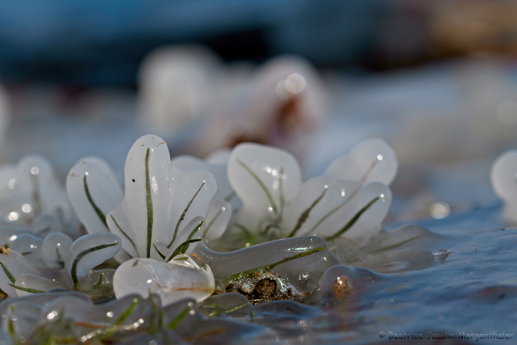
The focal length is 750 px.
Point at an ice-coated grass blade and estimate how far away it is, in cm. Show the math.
Pixel: (148, 203)
Endpoints: (147, 148), (149, 256)
Size in the image = sqrt((149 - 147)^2 + (256 - 148)^2) = 108 px
Physical size: about 3.0 cm
Depth = focal length * physical size / size in the image = 750 * 3.0 / 108 = 20.8 cm
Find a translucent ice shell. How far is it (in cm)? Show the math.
Pixel: (164, 279)
Endpoints: (113, 278), (214, 282)
Size in the image = sqrt((214 - 113)^2 + (282 - 278)^2) = 101 px
Physical size: about 2.6 cm
Depth = focal length * physical size / size in the image = 750 * 2.6 / 101 = 19.3 cm
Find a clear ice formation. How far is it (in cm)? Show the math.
Pixel: (301, 201)
Endpoints: (231, 183), (385, 214)
Size in the image = sqrt((385 - 231)^2 + (214 - 183)^2) = 157 px
Physical size: about 5.1 cm
Depth = focal length * physical size / size in the image = 750 * 5.1 / 157 = 24.4 cm
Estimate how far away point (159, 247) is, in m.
0.213
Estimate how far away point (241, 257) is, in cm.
21.6
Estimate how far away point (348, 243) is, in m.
0.245
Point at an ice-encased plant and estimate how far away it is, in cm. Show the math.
Pixel: (161, 225)
Endpoints: (155, 136), (166, 302)
Size in the image = sqrt((166 - 155)^2 + (302 - 136)^2) = 166 px
Physical size: about 4.7 cm
Depth = focal length * physical size / size in the image = 750 * 4.7 / 166 = 21.2 cm
